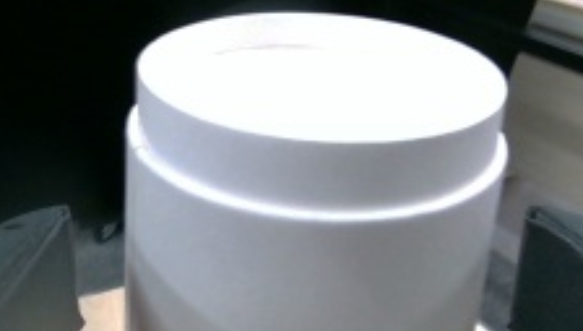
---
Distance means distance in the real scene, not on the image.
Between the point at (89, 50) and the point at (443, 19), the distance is 0.71 metres.
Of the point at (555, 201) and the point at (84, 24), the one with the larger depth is the point at (555, 201).
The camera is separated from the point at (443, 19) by 1.20 metres.
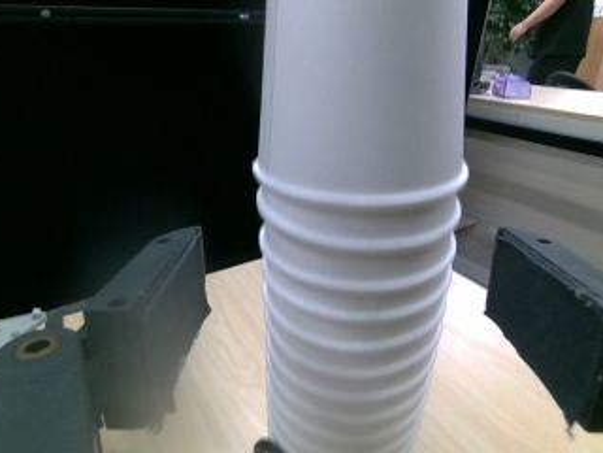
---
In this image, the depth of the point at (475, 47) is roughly 1.22 metres.
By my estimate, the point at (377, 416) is 0.18 metres from the camera.
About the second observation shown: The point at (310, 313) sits 0.17 metres from the camera.
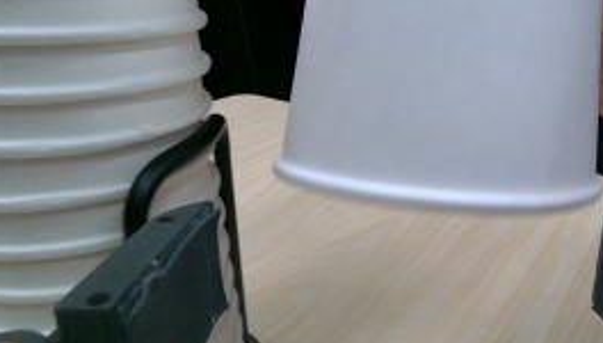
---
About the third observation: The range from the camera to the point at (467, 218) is 0.37 metres.
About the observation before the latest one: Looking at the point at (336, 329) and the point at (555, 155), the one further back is the point at (555, 155).
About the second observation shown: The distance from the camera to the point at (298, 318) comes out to 0.17 metres.
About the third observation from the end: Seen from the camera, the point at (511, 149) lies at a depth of 1.70 metres.
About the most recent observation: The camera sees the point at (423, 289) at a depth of 0.29 metres.
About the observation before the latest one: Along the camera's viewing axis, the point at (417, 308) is 0.16 metres out.
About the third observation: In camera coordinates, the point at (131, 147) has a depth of 0.14 metres.
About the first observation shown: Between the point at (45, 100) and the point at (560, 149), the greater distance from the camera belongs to the point at (560, 149).
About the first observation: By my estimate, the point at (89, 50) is 0.99 metres from the camera.
